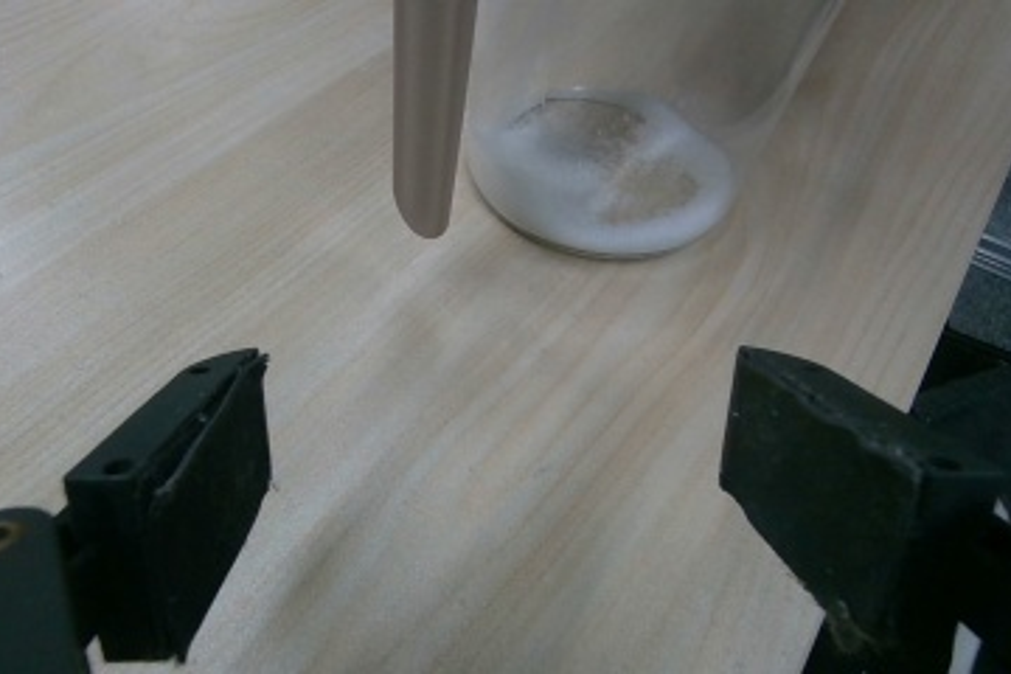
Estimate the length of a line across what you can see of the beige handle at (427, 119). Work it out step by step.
Actual size ≈ 1.4 cm
Edges: (394, 119), (461, 119)
Size in the image = 461 − 394 = 67 px
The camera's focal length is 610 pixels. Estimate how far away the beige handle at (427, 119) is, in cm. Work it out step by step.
Distance from the camera = focal length × actual size ÷ size in the image = 610 × 1.4 ÷ 67 = 12.7 cm
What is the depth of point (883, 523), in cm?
6.5
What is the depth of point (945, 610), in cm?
6.4
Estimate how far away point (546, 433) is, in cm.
13.9
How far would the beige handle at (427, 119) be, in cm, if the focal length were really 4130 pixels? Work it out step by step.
Distance from the camera = focal length × actual size ÷ size in the image = 4130 × 1.4 ÷ 67 = 86.3 cm
